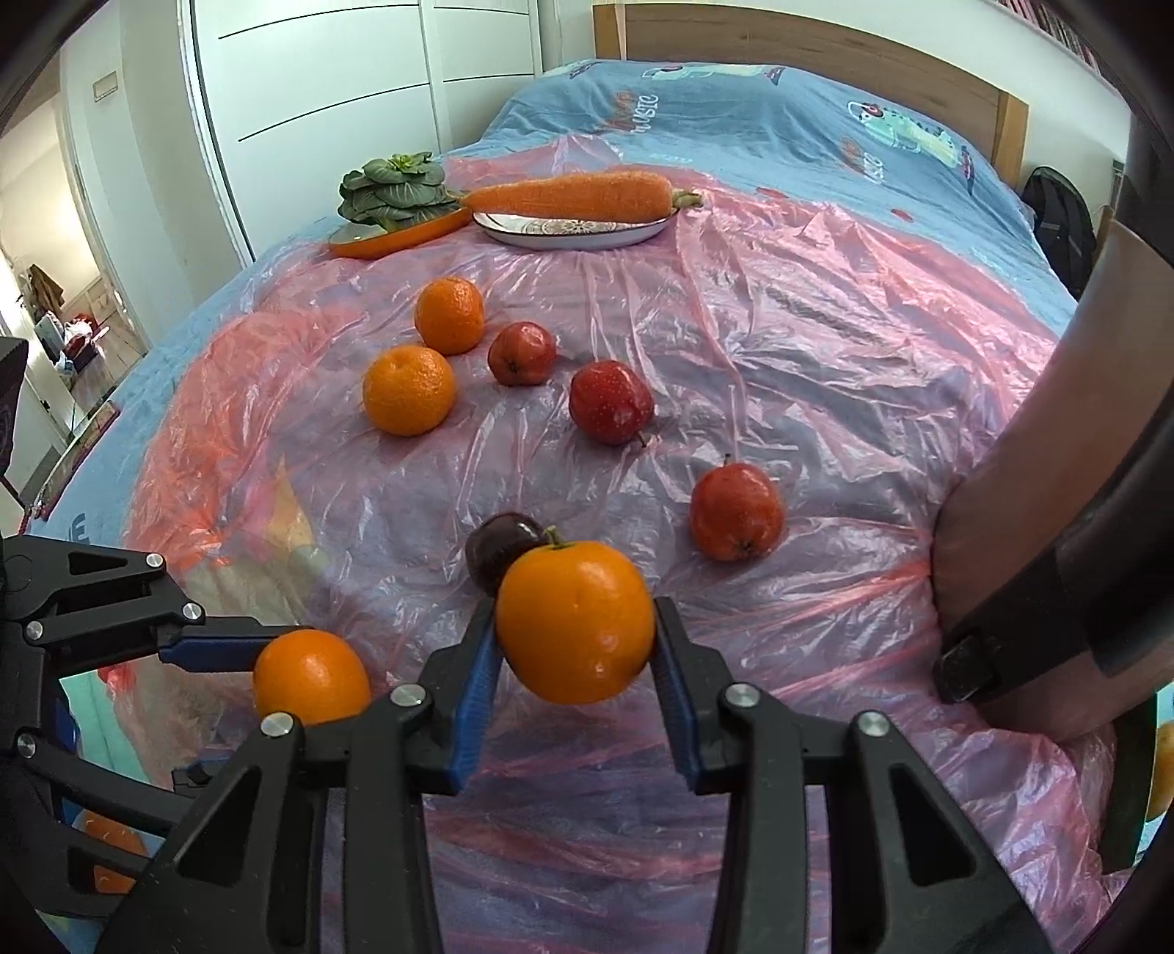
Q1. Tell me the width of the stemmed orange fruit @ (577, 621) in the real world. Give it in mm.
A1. 38

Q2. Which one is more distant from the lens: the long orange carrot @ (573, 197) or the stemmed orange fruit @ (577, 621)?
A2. long orange carrot

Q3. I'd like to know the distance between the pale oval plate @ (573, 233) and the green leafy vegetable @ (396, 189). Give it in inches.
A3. 8

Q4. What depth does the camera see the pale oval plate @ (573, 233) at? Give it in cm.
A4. 32

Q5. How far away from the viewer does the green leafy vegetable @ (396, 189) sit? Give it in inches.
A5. 14

